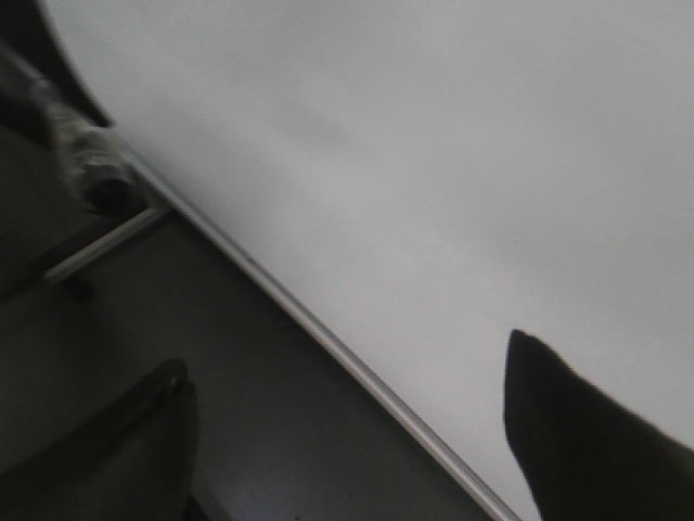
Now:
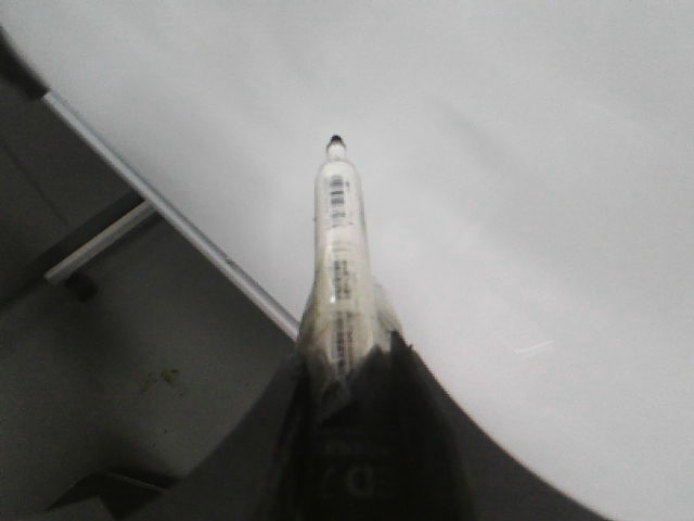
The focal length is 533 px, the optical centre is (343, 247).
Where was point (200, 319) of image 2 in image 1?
[194, 325]
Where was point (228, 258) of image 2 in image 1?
[246, 256]
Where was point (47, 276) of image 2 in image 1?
[46, 276]
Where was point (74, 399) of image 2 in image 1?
[65, 398]
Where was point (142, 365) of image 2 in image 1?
[135, 367]
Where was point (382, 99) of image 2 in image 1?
[402, 116]
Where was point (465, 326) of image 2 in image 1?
[467, 319]
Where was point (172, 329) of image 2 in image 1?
[167, 334]
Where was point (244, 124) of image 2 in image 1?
[273, 133]
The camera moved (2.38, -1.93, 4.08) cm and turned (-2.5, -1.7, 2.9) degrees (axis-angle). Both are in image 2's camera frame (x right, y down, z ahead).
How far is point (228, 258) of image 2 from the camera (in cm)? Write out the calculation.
In image 1: (246, 256)
Lens distortion: small
Without the rotation = (246, 256) rotated by (2.5, 1.7, -2.9) degrees = (262, 237)
Disparity in x = 262 - 228 = 34 px
Pixels from centre = 262 - 343 = -81 px
Depth = (focal length * move right - pixels from centre * move ahead) / disparity = (533 * 2.38 - (-81) * 4.08) / 34 = (1268.54 - (-330.48)) / 34 = 1599.02 / 34 = 47.0 cm
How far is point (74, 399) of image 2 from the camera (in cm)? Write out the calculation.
In image 1: (65, 398)
Lens distortion: small
Without the rotation = (65, 398) rotated by (2.5, 1.7, -2.9) degrees = (95, 384)
Disparity in x = 95 - 74 = 21 px
Pixels from centre = 95 - 343 = -248 px
Depth = (focal length * move right - pixels from centre * move ahead) / disparity = (533 * 2.38 - (-248) * 4.08) / 21 = (1268.54 - (-1011.84)) / 21 = 2280.38 / 21 = 108.6 cm
